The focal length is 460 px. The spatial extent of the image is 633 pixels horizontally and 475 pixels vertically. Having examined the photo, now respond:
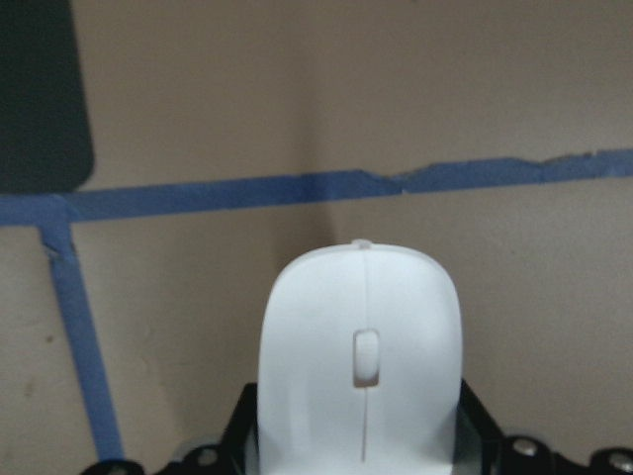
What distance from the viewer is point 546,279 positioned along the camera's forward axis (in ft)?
0.569

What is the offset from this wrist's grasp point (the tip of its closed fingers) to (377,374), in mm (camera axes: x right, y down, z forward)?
(4, -21, -32)

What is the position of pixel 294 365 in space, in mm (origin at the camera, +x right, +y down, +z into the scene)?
(-8, 36, 126)

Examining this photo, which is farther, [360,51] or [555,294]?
[555,294]

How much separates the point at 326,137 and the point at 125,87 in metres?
0.063

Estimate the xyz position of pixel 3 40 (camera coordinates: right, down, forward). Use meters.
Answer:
(-0.091, -0.056, 0.130)

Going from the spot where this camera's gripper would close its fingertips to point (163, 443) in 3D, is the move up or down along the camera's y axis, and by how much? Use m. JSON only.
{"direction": "down", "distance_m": 0.021}

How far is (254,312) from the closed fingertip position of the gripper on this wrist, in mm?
48

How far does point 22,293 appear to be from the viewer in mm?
152

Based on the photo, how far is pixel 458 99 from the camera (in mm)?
150

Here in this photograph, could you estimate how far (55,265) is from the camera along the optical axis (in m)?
0.151

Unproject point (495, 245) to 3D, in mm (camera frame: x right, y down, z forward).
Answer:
(63, 4, 167)

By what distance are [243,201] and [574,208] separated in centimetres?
11.9

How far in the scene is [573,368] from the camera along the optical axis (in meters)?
0.187

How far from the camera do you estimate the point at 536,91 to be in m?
0.152

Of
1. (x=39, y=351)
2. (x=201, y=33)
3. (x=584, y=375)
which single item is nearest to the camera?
(x=201, y=33)

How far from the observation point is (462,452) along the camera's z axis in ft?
0.437

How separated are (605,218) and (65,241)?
0.190m

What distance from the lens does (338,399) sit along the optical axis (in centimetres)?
12.7

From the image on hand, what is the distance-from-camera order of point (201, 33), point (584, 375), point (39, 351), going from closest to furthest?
point (201, 33)
point (39, 351)
point (584, 375)

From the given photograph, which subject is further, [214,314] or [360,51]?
[214,314]

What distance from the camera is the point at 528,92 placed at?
0.152 m

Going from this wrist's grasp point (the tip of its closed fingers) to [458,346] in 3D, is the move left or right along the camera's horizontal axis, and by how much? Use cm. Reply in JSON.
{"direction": "right", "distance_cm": 2.9}

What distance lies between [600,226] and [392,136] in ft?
0.287

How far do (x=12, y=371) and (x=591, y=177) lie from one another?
21.7cm

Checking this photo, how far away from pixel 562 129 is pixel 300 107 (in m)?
0.090
